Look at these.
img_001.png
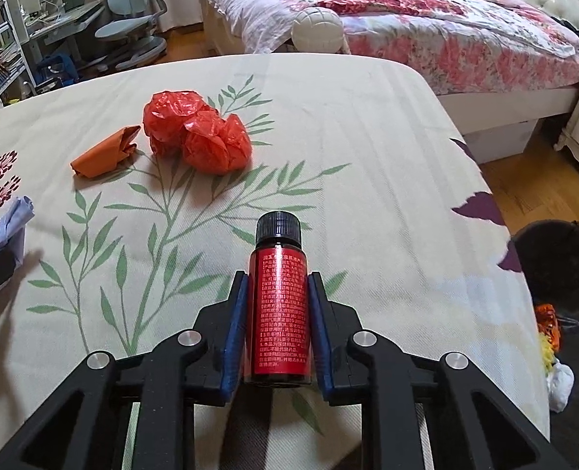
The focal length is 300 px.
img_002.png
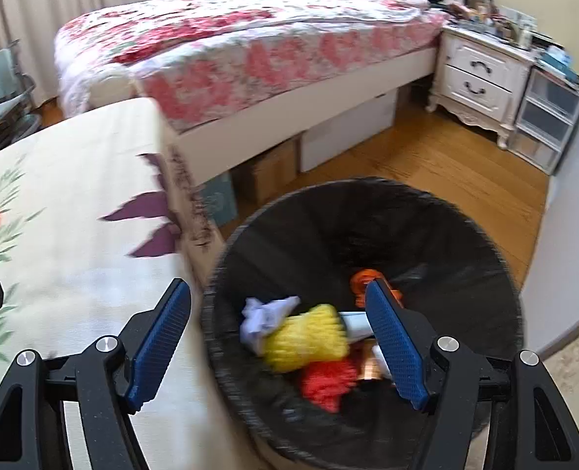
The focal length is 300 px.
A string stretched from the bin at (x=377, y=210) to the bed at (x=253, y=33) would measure 617 mm.
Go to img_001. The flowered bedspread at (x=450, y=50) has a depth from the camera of 573 mm.
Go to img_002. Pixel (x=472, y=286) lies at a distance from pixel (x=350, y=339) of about 136 mm.
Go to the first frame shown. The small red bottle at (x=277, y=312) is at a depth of 105 mm.
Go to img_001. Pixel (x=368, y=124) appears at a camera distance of 220 mm.
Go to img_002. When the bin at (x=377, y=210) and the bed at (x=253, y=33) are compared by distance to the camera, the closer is the bin.
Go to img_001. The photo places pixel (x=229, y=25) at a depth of 668 mm.
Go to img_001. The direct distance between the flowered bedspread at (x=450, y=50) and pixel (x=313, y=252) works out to 735 mm.
